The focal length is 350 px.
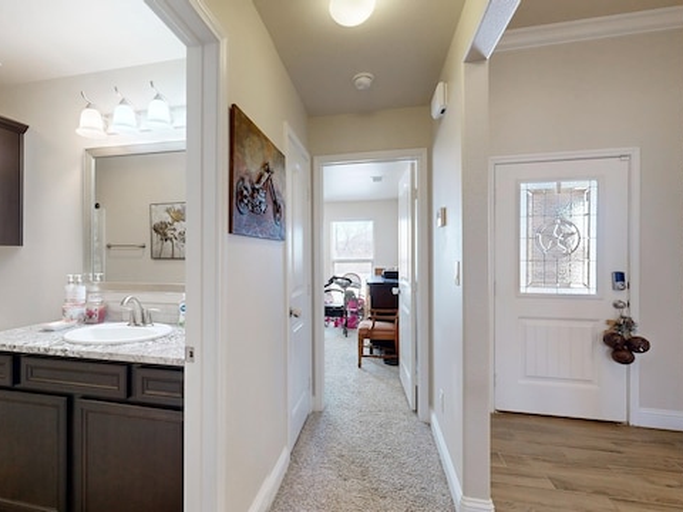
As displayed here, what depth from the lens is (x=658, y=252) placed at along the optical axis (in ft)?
8.94

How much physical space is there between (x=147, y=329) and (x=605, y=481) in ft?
8.74

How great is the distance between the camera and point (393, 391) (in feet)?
10.9

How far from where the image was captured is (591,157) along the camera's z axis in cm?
277

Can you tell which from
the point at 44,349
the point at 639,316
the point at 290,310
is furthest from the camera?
the point at 639,316

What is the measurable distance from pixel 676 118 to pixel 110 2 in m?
3.57

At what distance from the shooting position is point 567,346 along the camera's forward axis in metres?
2.82

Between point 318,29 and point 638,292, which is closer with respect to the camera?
point 318,29

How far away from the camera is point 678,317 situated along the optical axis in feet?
8.87

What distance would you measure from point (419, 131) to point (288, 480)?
8.34 feet

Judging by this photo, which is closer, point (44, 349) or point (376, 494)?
point (44, 349)

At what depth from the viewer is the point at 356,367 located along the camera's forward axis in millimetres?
3983

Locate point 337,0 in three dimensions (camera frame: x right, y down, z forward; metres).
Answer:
(-0.03, -1.08, 1.47)

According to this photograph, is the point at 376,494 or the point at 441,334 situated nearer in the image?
the point at 376,494

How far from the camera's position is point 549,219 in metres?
2.87

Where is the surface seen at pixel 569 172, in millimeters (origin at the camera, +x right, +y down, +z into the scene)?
(1652, -616, 2788)

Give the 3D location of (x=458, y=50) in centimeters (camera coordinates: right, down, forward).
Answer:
(57, -103, 182)

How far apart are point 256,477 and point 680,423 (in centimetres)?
294

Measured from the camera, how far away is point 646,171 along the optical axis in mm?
2731

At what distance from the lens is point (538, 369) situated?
112 inches

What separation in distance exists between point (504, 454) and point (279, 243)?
1.93 meters

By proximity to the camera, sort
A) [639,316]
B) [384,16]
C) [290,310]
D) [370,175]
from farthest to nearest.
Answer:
[370,175], [639,316], [290,310], [384,16]

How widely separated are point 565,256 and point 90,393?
10.4 ft
